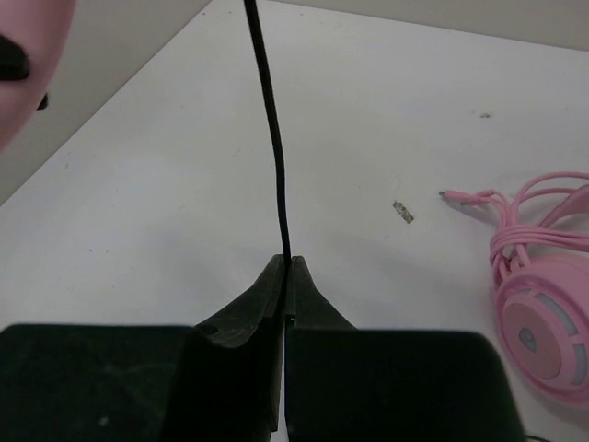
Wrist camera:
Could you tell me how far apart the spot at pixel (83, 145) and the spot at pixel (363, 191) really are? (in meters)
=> Just about 0.459 meters.
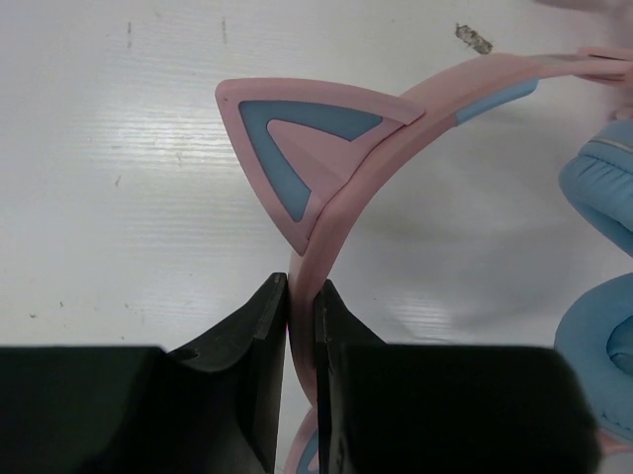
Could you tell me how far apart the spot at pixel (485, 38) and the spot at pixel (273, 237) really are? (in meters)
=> Just about 0.209 meters.
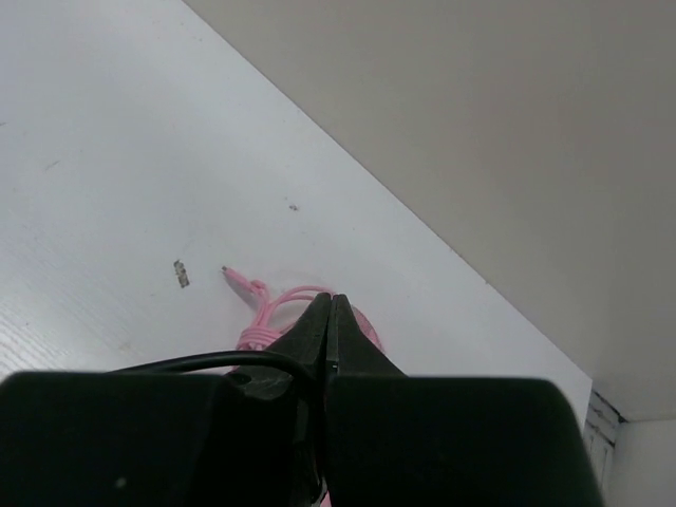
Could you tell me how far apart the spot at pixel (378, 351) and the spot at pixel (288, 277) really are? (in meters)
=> Just about 0.408 meters.
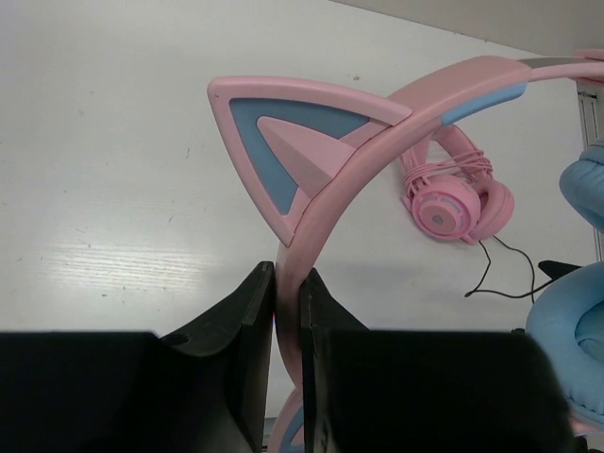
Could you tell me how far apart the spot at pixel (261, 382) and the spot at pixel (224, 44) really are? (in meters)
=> Just about 0.602 meters.
